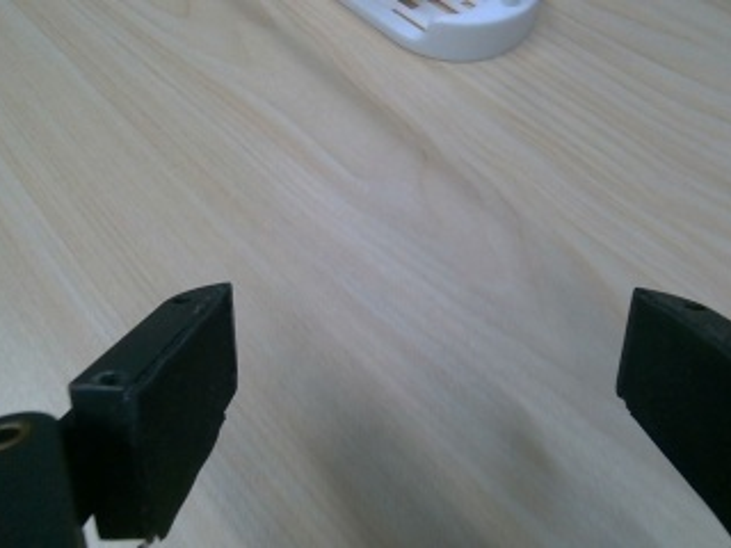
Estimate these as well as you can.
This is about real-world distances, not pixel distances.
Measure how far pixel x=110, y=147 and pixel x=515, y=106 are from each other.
about 145 mm

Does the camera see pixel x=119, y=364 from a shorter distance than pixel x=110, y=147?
yes

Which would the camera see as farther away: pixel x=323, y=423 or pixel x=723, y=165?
pixel x=723, y=165

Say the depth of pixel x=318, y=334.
about 139 mm

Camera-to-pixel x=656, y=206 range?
about 160 mm

